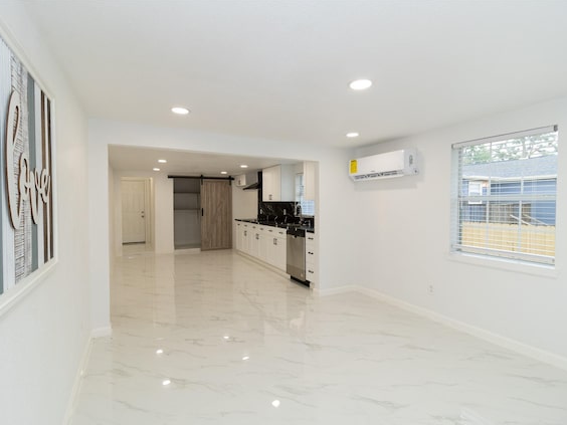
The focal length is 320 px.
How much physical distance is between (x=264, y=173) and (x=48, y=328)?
6007mm

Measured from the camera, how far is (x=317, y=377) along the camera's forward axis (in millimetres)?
2533

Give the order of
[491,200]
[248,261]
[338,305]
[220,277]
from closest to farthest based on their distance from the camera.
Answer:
1. [491,200]
2. [338,305]
3. [220,277]
4. [248,261]

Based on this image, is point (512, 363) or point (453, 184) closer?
point (512, 363)

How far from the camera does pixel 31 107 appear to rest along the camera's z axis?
1351 millimetres

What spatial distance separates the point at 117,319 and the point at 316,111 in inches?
130

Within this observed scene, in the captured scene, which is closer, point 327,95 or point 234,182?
point 327,95

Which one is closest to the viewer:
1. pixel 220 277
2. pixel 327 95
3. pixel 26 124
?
pixel 26 124

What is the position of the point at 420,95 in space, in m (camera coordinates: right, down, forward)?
(1.12, -0.95, 2.61)

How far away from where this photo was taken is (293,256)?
224 inches

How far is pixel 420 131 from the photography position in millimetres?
3856

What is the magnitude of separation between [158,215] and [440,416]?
25.3 feet

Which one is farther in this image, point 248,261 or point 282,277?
point 248,261

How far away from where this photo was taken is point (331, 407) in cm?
216

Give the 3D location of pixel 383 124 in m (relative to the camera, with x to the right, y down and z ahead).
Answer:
(1.10, -0.97, 3.52)

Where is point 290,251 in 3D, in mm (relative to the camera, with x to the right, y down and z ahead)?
(117, 709, 5772)

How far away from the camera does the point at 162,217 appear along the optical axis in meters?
8.39

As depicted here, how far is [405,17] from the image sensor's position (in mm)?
1527

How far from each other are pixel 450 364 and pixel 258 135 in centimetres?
313

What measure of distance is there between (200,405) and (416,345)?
210 cm

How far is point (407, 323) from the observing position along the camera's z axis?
3.71 m

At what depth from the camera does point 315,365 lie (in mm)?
2730

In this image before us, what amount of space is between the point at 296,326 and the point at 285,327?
0.13 m
